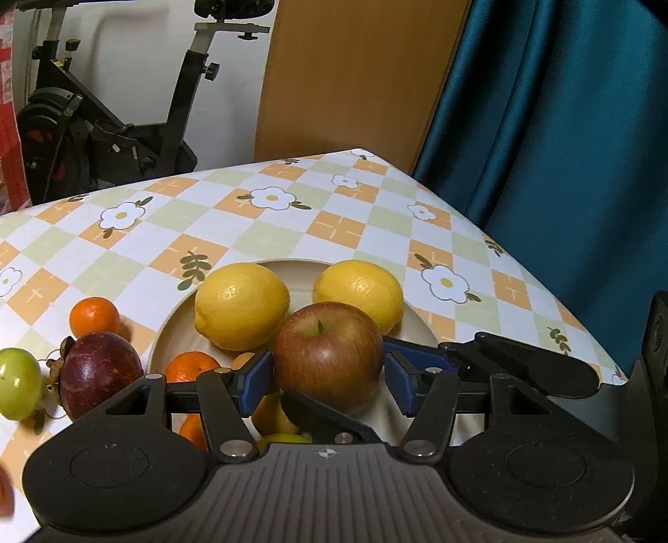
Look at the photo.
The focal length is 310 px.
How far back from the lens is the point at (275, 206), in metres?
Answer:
0.352
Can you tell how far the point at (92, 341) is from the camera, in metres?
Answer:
0.128
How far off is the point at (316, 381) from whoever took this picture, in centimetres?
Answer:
13.0
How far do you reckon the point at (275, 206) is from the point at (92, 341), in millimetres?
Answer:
261
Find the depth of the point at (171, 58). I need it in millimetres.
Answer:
801
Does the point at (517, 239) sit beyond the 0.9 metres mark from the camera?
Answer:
no
